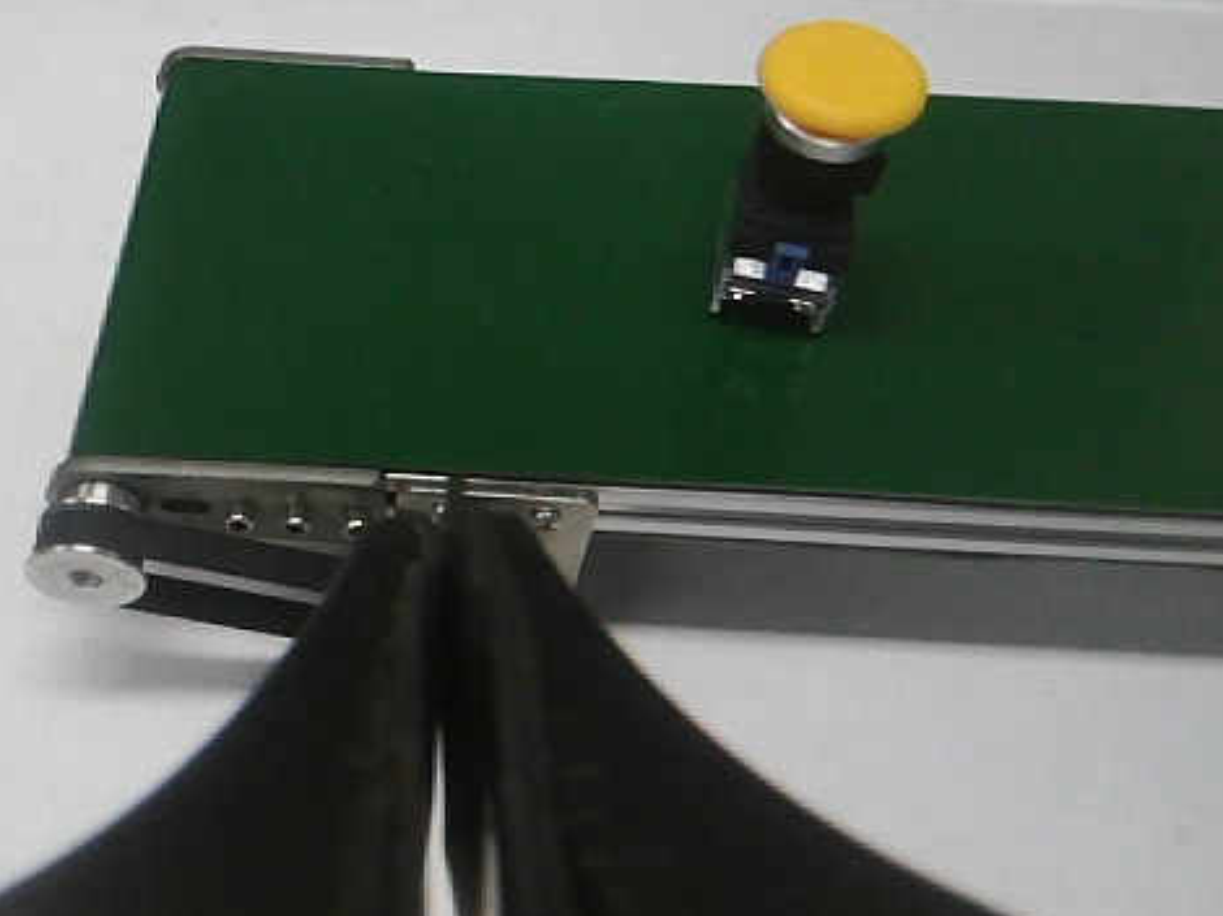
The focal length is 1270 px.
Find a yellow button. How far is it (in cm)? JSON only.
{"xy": [839, 79], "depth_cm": 30.4}
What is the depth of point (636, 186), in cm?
37.3
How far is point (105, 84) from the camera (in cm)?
49.3
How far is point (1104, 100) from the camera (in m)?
0.514
